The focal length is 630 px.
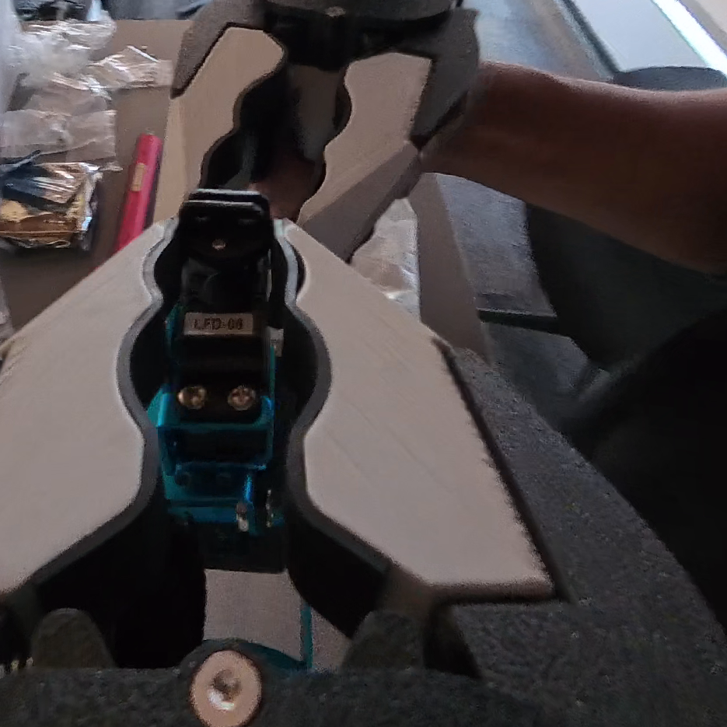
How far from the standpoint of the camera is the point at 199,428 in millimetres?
129

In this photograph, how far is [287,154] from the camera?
22.3 centimetres

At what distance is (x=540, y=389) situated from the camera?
1.677 m

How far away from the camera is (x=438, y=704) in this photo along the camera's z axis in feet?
0.187

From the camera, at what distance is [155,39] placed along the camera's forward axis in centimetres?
55.9

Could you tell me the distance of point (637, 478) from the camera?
0.320 meters

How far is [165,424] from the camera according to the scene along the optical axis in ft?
0.423
